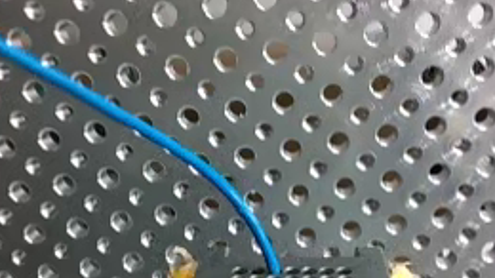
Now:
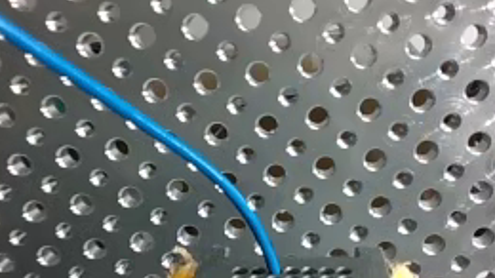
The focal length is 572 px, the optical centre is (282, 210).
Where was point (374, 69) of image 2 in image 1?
[336, 57]
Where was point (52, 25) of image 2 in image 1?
[30, 13]
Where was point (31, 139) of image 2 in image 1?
[15, 123]
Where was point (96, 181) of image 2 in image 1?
[77, 163]
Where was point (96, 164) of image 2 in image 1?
[76, 147]
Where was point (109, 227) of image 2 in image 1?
[90, 206]
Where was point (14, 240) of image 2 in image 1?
[1, 219]
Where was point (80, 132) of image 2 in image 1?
[62, 116]
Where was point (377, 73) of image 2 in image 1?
[340, 61]
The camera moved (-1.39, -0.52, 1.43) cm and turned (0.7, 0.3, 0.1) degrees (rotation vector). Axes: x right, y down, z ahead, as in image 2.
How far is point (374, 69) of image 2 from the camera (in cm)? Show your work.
Same point in image 1: (336, 57)
Lens distortion: small
With the camera's turn undone = (336, 57) rotated by (-0.7, -0.3, -0.1) degrees = (333, 64)
Disparity in x = 333 - 374 = -41 px
Pixels from centre = 333 - 282 = 51 px
Depth = (focal length · move right - pixels from centre · move ahead) / disparity = (572 · (-1.39) - 51 · 1.43) / (-41) = (-795.08 - 72.93) / (-41) = -868.01 / (-41) = 21.2 cm
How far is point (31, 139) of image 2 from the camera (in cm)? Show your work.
Same point in image 1: (15, 123)
Lens distortion: small
With the camera's turn undone = (15, 123) rotated by (-0.7, -0.3, -0.1) degrees = (12, 130)
Disparity in x = 12 - 31 = -19 px
Pixels from centre = 12 - 282 = -270 px
Depth = (focal length · move right - pixels from centre · move ahead) / disparity = (572 · (-1.39) - (-270) · 1.43) / (-19) = (-795.08 - (-386.1)) / (-19) = -408.98 / (-19) = 21.5 cm
